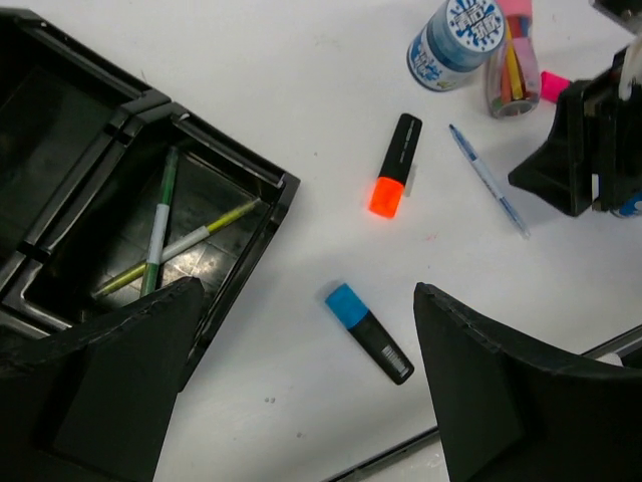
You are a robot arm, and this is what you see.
What is the distance between the camera and pixel (496, 141)?
16.5 inches
How much farther from the viewer is pixel (92, 129) than pixel (65, 427)?
9.8 inches
Which of pixel (534, 177) and pixel (565, 292) is at the front, depth-wise?
Pixel (534, 177)
Identify whichever of pixel (78, 390) and pixel (344, 339) lies farther from the camera.
Pixel (344, 339)
